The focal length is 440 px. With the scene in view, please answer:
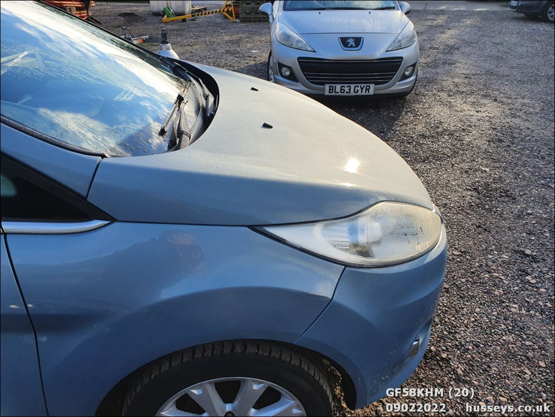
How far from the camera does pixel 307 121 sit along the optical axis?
7.00ft

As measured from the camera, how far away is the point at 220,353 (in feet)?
4.42

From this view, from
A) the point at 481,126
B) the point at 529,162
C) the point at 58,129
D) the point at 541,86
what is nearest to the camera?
the point at 58,129

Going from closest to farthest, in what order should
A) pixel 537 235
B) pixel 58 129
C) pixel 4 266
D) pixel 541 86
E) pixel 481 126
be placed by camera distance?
pixel 4 266 < pixel 58 129 < pixel 537 235 < pixel 481 126 < pixel 541 86

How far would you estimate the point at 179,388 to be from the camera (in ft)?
4.54

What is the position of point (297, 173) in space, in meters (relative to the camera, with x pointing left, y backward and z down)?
(-0.07, -1.54, -0.12)

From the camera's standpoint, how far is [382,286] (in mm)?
1451

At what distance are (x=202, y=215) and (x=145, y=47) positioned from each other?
315 inches

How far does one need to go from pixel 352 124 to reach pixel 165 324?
1.52 m

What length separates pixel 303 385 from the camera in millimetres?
1459

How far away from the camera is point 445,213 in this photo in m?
3.38

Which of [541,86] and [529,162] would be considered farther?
[541,86]

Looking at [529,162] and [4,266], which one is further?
[529,162]

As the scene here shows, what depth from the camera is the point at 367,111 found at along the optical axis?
531cm

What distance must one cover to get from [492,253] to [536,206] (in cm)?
88

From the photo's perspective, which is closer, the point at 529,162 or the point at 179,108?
the point at 179,108

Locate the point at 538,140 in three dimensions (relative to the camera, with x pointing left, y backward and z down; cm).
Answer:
(-277, -468, -72)

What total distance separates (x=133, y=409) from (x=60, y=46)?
141 cm

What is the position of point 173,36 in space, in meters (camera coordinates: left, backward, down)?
(2.31, -9.77, -3.80)

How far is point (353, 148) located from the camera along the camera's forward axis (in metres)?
1.99

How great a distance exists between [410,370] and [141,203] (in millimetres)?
1189

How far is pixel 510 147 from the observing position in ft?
14.8

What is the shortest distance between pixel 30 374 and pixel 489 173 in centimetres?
388
